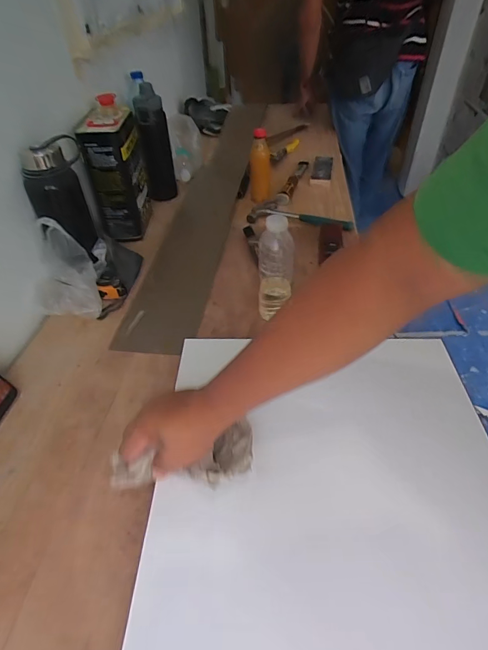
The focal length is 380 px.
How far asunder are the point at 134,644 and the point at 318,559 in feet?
0.635

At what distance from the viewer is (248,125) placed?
1456mm

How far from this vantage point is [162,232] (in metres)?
0.934

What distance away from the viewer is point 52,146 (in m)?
0.622

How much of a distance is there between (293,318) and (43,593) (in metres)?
0.369

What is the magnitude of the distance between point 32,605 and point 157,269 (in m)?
0.607

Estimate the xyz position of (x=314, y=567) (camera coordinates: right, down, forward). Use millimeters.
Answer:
(75, 256, 404)

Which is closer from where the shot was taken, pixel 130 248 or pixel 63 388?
pixel 63 388

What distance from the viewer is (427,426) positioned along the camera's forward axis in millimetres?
495

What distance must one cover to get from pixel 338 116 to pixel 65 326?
110.3 centimetres

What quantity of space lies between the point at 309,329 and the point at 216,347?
0.278m

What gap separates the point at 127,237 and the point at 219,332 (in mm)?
397

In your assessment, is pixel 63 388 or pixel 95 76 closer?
pixel 63 388

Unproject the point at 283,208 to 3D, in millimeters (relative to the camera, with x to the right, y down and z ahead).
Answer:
(100, -291, 943)

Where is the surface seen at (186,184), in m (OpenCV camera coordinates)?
(-0.167, -0.411, 1.102)

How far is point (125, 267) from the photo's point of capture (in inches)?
30.76

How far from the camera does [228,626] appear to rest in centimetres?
36.8

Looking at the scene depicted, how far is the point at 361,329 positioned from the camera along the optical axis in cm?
32.6

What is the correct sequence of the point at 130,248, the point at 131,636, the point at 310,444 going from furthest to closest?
the point at 130,248, the point at 310,444, the point at 131,636

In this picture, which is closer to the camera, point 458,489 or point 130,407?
point 458,489

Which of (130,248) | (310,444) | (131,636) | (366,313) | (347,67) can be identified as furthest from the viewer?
(347,67)

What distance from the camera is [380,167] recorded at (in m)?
1.476

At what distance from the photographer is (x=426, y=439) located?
0.486 meters
